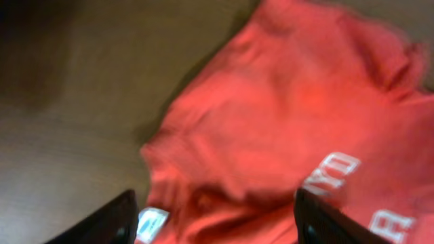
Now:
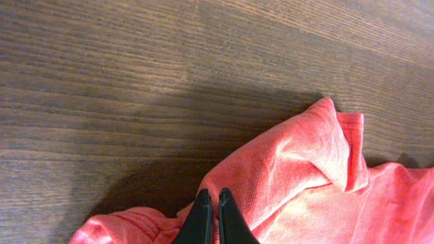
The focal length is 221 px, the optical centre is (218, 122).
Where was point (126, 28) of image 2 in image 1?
out of view
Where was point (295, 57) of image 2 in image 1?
out of view
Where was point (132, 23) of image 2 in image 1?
out of view
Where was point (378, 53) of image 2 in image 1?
out of view
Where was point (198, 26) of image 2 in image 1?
out of view
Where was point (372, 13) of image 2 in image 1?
out of view
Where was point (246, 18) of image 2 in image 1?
out of view
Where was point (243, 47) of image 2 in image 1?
out of view
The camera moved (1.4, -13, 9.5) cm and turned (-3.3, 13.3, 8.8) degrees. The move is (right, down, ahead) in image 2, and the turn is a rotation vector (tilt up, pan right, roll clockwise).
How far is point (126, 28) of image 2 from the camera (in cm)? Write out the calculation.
Match in image 1: out of view, so can't triangulate
Estimated depth ~ 12.5 cm
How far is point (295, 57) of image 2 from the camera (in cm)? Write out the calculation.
Match in image 1: out of view, so can't triangulate
Estimated depth ~ 17.6 cm
